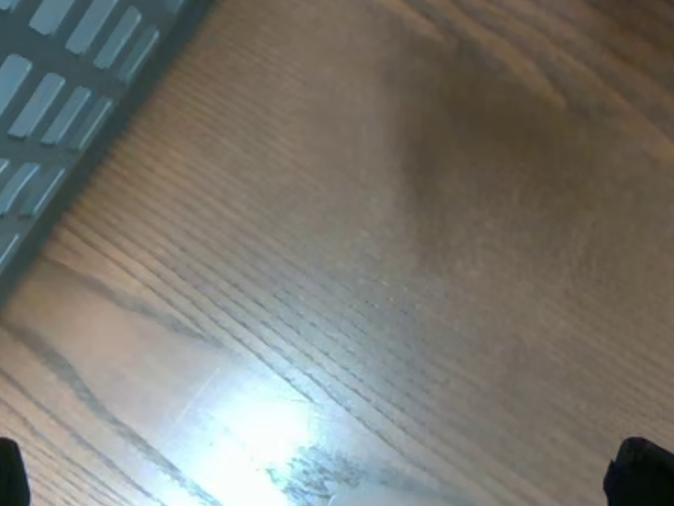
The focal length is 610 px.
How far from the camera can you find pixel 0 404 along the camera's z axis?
31.3 centimetres

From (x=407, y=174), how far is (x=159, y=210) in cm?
12.5

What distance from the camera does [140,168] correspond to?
30.6cm

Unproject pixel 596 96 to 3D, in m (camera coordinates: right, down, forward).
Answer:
(0.119, -0.072, 0.283)

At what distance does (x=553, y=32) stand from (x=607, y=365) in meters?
0.155

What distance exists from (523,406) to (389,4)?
201mm

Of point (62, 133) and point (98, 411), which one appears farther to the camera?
point (98, 411)

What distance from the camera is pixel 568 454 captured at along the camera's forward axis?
28.2cm

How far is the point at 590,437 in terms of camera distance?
0.921 ft

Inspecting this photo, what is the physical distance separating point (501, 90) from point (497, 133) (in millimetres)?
20

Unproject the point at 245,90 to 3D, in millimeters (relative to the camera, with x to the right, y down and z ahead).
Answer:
(-46, -81, 301)

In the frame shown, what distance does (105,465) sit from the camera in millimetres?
306

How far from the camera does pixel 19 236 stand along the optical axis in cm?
26.7

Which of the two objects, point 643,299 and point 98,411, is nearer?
point 643,299

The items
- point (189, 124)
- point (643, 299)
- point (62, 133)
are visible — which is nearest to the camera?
point (62, 133)

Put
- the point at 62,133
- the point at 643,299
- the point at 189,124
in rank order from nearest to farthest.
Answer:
1. the point at 62,133
2. the point at 643,299
3. the point at 189,124

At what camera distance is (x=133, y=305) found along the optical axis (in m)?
0.306

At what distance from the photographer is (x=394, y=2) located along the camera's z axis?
0.294m

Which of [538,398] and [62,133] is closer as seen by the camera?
[62,133]

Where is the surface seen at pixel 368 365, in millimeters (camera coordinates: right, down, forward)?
(15, 54, 292)

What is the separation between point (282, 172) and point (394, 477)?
157 mm

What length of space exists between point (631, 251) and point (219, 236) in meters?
0.194

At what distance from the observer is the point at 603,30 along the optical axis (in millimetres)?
284
